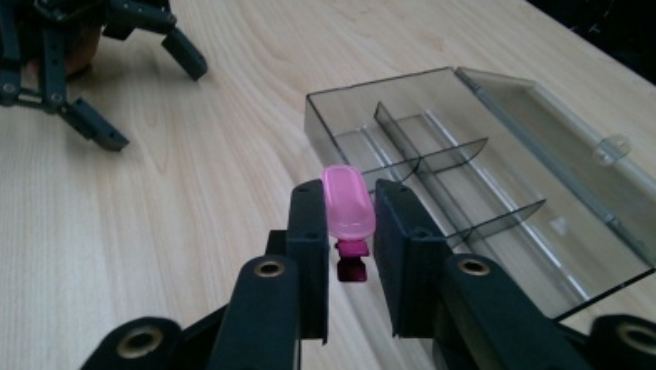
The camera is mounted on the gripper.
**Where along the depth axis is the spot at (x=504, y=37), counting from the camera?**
41.6 cm.

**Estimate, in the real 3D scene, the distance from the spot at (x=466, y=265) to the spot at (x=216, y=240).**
18.0 cm.

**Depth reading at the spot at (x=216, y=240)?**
22.2 cm.

